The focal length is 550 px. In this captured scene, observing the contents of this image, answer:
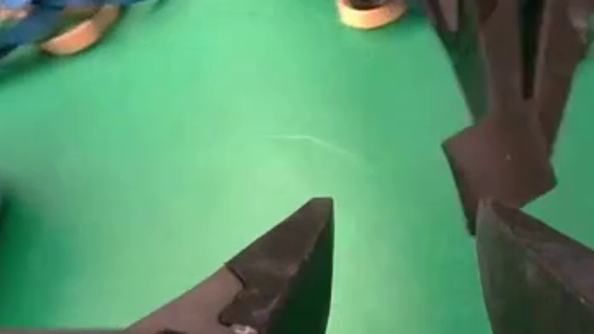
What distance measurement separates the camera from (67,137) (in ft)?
1.275

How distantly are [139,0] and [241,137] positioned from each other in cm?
20.7

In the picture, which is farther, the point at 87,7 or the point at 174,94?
the point at 87,7

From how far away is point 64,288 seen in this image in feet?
1.005

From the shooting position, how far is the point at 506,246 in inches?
3.55

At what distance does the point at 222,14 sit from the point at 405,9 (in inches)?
6.03

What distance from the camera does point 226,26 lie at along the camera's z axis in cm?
45.2

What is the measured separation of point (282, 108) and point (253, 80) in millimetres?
40

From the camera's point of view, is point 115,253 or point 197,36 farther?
point 197,36

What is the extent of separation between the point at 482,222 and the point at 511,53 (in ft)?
0.156

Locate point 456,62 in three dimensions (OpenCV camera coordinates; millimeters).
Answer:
(46, -30, 153)

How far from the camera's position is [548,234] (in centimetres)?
8.1

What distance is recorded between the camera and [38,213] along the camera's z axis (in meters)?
0.345

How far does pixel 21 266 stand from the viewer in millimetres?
321

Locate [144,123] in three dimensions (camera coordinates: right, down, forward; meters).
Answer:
(-0.102, -0.030, 0.386)

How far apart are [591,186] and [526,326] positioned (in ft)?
0.799

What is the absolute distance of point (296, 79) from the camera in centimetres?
39.3

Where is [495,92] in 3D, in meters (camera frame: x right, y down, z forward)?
(0.049, -0.018, 0.129)

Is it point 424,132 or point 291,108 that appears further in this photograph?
point 291,108

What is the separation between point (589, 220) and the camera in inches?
10.91

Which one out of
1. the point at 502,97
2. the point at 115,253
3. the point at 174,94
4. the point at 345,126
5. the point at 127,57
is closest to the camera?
the point at 502,97

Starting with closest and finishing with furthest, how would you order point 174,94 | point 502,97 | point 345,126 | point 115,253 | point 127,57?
point 502,97, point 115,253, point 345,126, point 174,94, point 127,57
